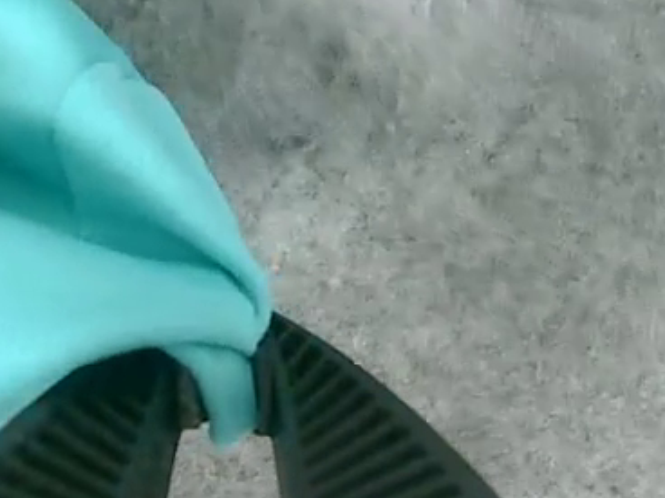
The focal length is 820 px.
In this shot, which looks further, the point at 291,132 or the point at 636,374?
the point at 636,374

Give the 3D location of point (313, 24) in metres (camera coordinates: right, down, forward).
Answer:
(-0.004, -0.054, 0.195)

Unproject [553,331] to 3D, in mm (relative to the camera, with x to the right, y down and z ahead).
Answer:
(61, 23, 238)

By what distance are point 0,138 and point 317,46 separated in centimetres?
8.6

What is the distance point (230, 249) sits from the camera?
4.85 inches

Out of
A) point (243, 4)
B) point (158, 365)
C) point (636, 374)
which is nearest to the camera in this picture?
point (158, 365)

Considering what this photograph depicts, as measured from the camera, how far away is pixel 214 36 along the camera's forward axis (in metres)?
0.191

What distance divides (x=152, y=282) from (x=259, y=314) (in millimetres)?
18

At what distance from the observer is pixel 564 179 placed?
0.733 ft

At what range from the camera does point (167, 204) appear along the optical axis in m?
0.123

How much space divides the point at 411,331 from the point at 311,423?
0.411ft

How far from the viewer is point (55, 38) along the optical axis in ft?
0.431

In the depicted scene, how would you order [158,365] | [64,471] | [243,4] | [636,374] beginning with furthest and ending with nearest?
[636,374]
[243,4]
[158,365]
[64,471]

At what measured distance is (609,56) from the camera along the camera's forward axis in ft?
0.704

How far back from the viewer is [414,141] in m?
0.211

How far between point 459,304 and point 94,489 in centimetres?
15.0

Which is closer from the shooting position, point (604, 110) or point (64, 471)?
point (64, 471)

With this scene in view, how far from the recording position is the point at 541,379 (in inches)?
9.56

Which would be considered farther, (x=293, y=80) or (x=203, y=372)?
(x=293, y=80)

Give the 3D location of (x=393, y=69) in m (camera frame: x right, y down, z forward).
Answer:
(0.015, -0.045, 0.203)

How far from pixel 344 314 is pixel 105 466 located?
12.9cm

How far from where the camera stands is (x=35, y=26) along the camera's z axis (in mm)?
131

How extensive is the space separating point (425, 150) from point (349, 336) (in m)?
0.054
